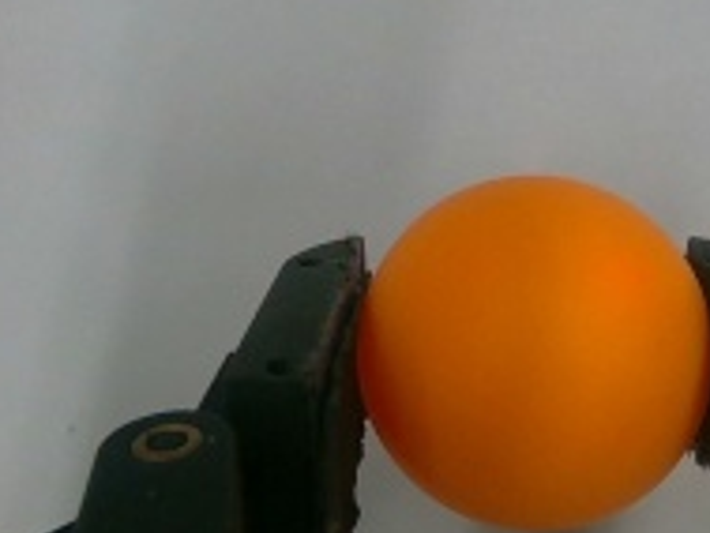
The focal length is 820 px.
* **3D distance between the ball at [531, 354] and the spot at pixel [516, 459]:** 0.010 m.
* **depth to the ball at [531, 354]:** 0.071 m.
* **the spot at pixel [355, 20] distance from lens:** 0.168 m.
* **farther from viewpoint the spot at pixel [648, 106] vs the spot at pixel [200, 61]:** The spot at pixel [200, 61].
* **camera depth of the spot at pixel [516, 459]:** 0.072 m.
